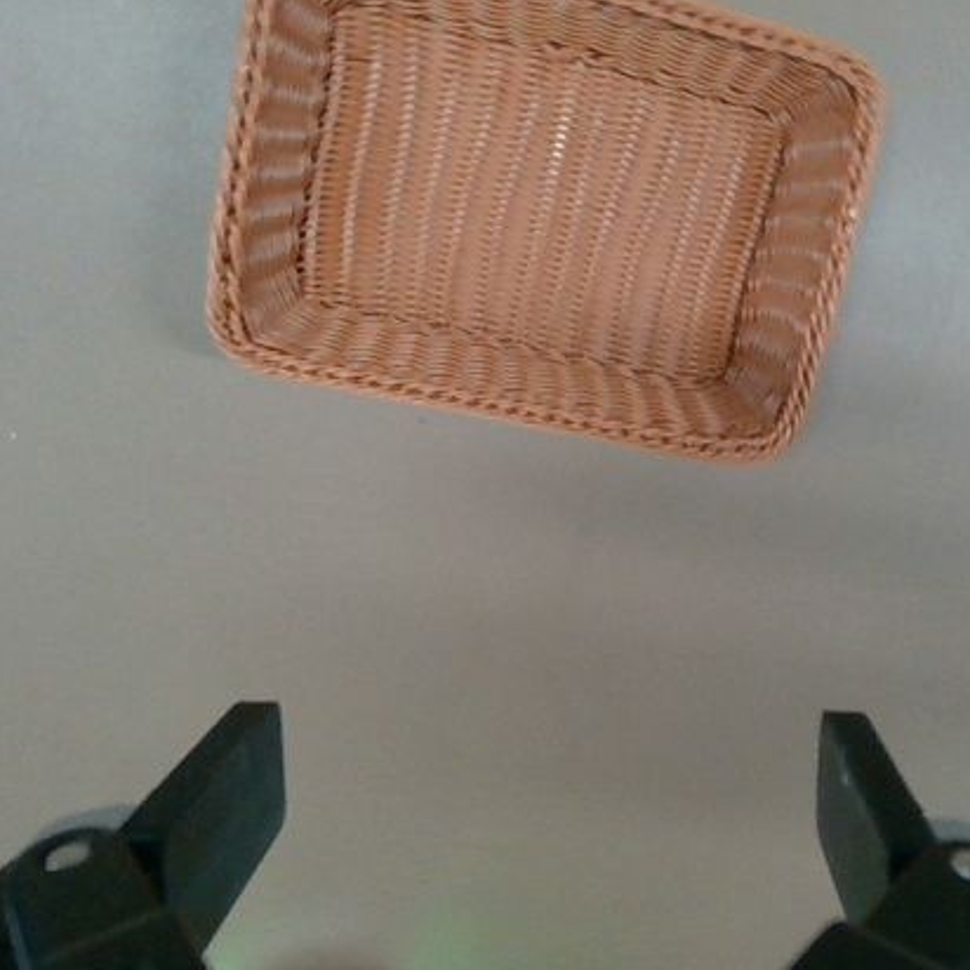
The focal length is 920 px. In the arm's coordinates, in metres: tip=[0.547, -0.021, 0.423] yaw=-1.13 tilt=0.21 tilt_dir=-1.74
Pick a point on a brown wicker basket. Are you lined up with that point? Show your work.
Brown wicker basket: pixel (537, 191)
Spot straight below the gripper: (481, 396)
Error right in the picture ~ 0.041 m
Error up in the picture ~ 0.115 m
Picture right, in the arm's axes = (cos(yaw), sin(yaw)) = (cos(-1.13), sin(-1.13)) = (0.427, -0.904)
Picture up, in the arm's axes = (-sin(yaw), cos(yaw)) = (0.904, 0.427)
Move = error right * picture right + error up * picture up = 0.041 * (0.427, -0.904) + 0.115 * (0.904, 0.427) = (0.121, 0.012) m
Target = tip + move = (0.547, -0.021) + (0.121, 0.012) = (0.668, -0.009) m
Length of the move = sqrt(0.121**2 + 0.012**2) = 0.122 m
Lined up (within 0.02 m)? 0.122 >= 0.02, so no
